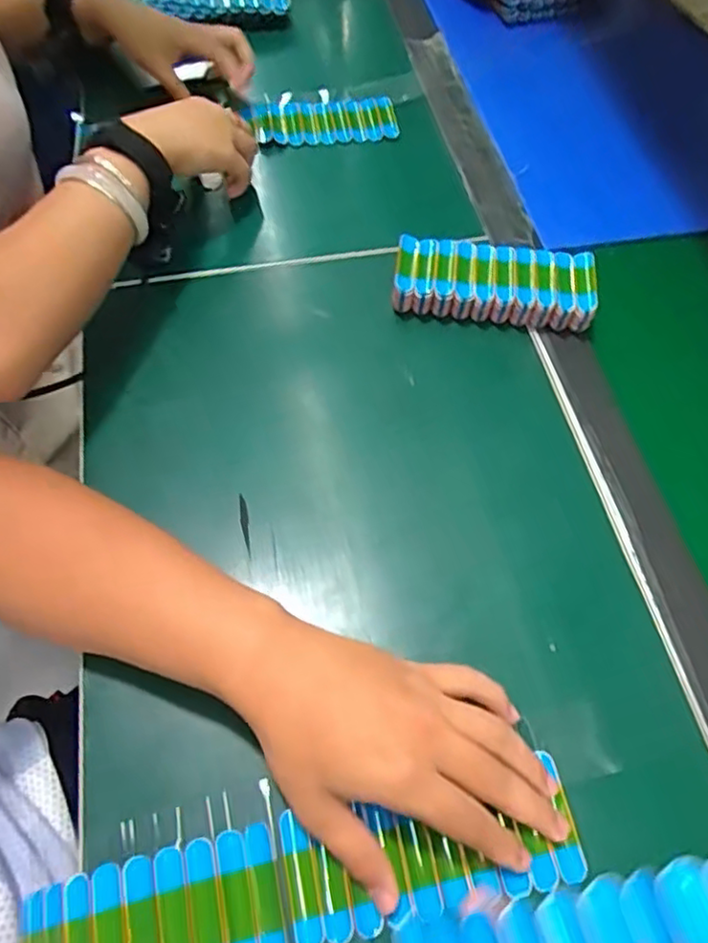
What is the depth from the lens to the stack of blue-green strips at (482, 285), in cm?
50.8
